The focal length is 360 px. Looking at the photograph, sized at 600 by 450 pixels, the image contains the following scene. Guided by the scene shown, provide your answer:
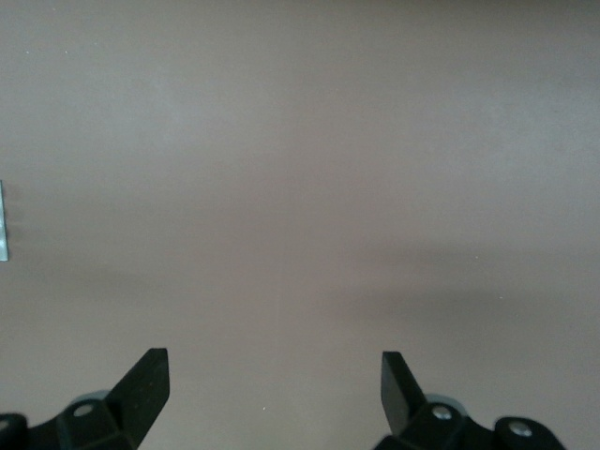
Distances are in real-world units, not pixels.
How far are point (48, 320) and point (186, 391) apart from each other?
0.829 ft

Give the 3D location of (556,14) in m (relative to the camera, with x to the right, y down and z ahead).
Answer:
(0.352, -0.294, 0.499)

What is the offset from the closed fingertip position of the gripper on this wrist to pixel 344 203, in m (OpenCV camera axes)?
(0.074, -0.094, 0.384)

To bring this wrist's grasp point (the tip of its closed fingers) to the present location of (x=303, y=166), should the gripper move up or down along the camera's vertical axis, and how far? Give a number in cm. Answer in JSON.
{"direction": "up", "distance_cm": 14.9}

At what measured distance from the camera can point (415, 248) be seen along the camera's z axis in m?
0.56

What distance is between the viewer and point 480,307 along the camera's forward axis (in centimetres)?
57.3

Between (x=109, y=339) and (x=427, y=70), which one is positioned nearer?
(x=427, y=70)

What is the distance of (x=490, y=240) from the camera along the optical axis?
55.4cm

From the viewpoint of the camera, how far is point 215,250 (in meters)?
0.56

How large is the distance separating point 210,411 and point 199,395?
35 mm

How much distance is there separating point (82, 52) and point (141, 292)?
14.43 inches

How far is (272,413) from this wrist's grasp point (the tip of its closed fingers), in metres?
0.52

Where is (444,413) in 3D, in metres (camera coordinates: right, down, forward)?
(0.041, 0.053, 0.103)

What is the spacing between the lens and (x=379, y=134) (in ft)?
1.74

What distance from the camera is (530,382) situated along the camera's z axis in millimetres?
594

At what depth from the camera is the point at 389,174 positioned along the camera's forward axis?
0.54 metres

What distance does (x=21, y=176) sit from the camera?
547 millimetres

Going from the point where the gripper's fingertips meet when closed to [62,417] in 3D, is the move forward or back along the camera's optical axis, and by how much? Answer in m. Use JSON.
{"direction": "back", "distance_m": 0.060}

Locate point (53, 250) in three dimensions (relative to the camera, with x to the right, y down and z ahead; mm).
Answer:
(-391, 38, 566)

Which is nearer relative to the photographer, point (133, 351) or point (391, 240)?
point (391, 240)

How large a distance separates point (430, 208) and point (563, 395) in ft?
1.29

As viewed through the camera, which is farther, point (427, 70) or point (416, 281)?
point (416, 281)

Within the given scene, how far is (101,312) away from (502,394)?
67.2cm

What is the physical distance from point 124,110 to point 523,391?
773 millimetres

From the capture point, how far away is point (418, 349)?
587mm
